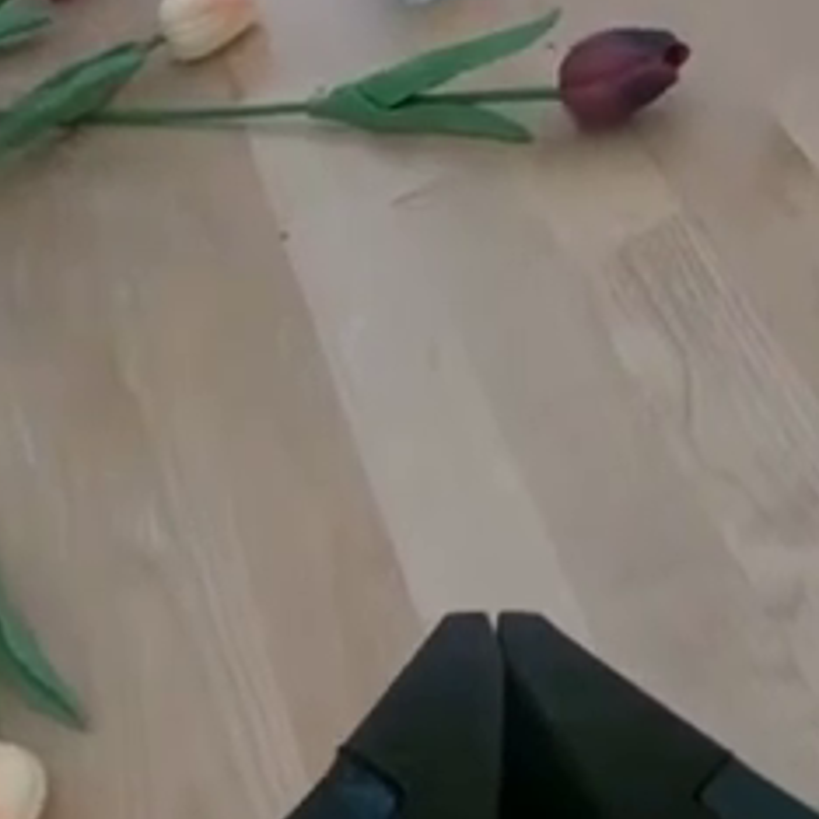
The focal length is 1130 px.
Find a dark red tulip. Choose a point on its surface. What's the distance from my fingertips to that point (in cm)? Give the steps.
Where the fingertips would meet: pixel (500, 655), depth ≈ 10.9 cm
Dark red tulip: pixel (614, 75), depth ≈ 41.6 cm
Ahead = object depth - fingertip depth = 41.6 - 10.9 = 30.7 cm
Right of the fingertips ≈ 7.2 cm
Down from the fingertips ≈ -16.2 cm
Straight-line distance = sqrt(ahead^2 + right^2 + down^2) = sqrt(30.7^2 + 7.2^2 + (-16.2)^2) = 35.5 cm
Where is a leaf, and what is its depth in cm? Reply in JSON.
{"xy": [460, 57], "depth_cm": 44.5}
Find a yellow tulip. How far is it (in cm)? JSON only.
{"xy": [211, 12], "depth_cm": 51.5}
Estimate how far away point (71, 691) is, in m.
0.37
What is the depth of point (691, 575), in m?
0.33
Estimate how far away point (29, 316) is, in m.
0.47
